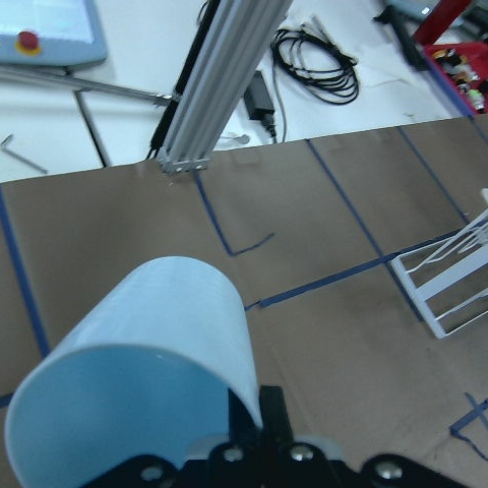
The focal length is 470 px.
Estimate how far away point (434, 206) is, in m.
0.829
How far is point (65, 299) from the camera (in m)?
0.502
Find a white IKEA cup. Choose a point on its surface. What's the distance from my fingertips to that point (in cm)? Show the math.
Where the fingertips would meet: at (261, 415), depth ≈ 16.0 cm
White IKEA cup: at (135, 383), depth ≈ 18.2 cm
Ahead = object depth − fingertip depth = 18.2 − 16.0 = 2.2 cm
Right of the fingertips ≈ -4.7 cm
Down from the fingertips ≈ -0.4 cm
Total distance = √(ahead² + right² + down²) = √(2.2² + (-4.7)² + (-0.4)²) = 5.2 cm
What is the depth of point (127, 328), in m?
0.132
